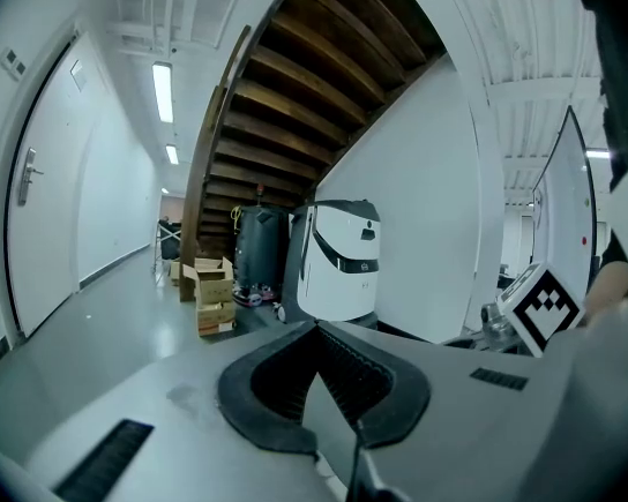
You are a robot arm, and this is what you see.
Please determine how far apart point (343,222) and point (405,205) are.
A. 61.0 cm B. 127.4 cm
A

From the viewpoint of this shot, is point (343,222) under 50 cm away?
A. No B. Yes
A

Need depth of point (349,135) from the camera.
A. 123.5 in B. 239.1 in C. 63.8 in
C

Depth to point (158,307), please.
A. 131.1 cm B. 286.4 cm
A

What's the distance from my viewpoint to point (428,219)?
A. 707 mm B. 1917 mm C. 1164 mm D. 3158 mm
C

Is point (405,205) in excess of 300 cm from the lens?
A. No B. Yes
A

